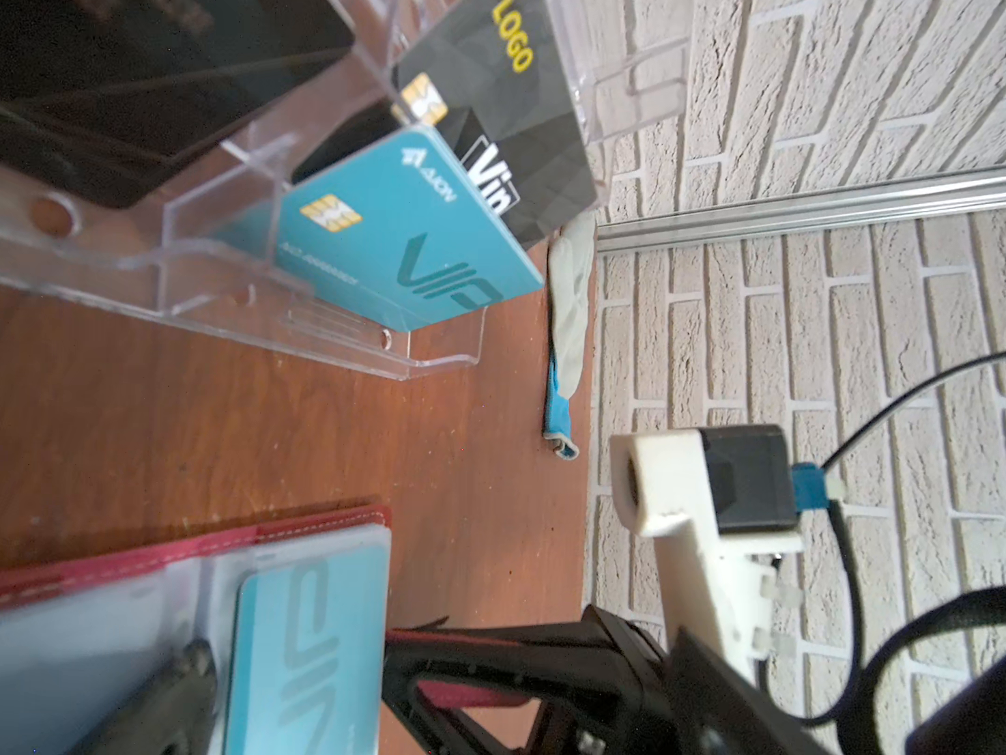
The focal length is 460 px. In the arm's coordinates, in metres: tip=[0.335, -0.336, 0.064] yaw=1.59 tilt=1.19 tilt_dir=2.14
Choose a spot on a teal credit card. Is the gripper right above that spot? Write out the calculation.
Teal credit card: at (308, 637)
Where the gripper would land: (285, 624)
Gap right in the picture ≈ 0.008 m
Gap up in the picture ≈ -0.006 m
Picture right, in the arm's axes = (cos(yaw), sin(yaw)) = (cos(1.59), sin(1.59)) = (-0.019, 1.000)
Picture up, in the arm's axes = (-sin(yaw), cos(yaw)) = (-1.000, -0.019)
Move = gap right * picture right + gap up * picture up = 0.008 * (-0.019, 1.000) + (-0.006) * (-1.000, -0.019) = (0.006, 0.008) m
Goal = tip + move = (0.335, -0.336) + (0.006, 0.008) = (0.341, -0.328) m
Distance to move = sqrt(0.006^2 + 0.008^2) = 0.010 m
Lined up (within 0.02 m)? 0.010 < 0.02, so yes
